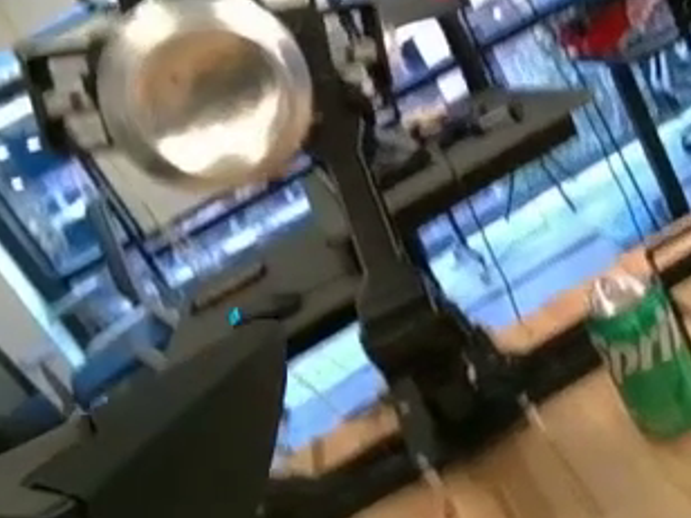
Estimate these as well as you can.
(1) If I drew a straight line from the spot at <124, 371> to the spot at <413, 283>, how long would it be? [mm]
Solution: 2481
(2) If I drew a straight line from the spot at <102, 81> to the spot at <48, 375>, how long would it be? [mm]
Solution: 3093
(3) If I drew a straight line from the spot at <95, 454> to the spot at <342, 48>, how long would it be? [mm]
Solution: 375
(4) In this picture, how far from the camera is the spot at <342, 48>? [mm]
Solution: 419
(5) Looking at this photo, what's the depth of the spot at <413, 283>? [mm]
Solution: 647
